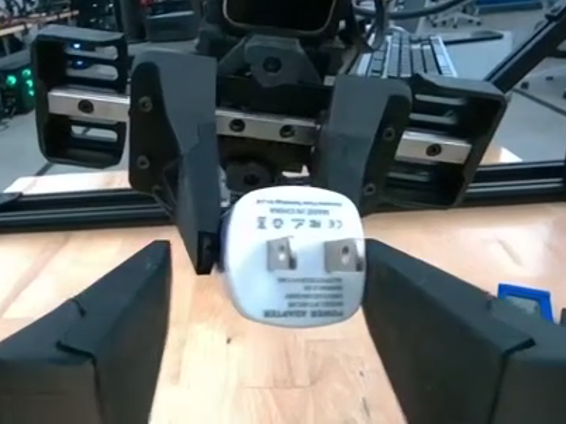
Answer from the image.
which way in the cam pic up or down so the jaws face the plug @ (292, 226)
up
